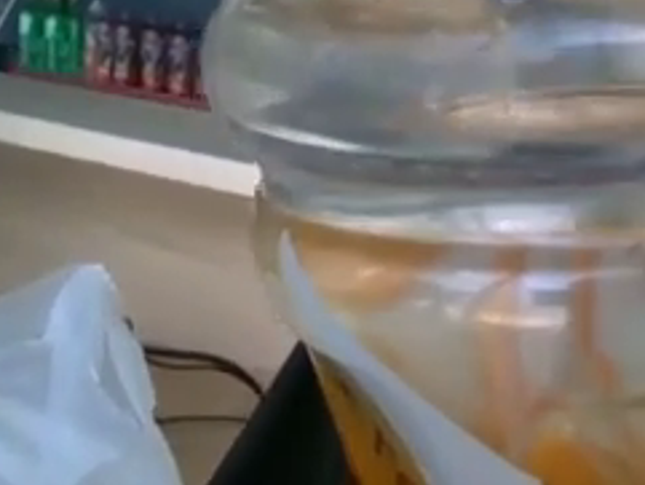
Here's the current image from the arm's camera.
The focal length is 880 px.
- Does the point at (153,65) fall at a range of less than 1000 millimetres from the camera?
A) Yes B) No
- B)
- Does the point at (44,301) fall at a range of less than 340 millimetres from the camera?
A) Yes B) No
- B)
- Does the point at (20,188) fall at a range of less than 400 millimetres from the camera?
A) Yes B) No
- B)
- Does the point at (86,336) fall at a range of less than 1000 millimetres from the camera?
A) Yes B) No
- A)
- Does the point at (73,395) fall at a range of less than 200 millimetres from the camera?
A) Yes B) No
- B)
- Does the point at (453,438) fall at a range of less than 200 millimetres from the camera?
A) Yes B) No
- A)
